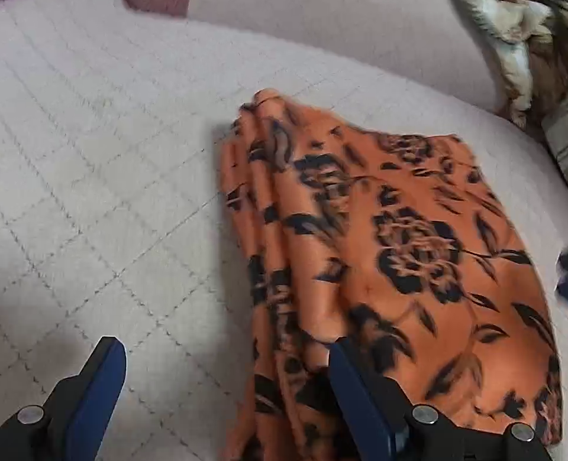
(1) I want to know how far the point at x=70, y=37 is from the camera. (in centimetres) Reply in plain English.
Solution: It's about 29.5 cm away.
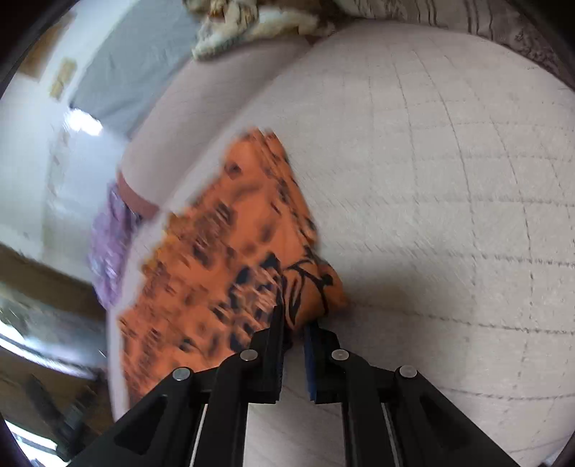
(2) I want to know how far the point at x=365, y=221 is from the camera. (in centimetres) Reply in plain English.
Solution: It's about 13.2 cm away.
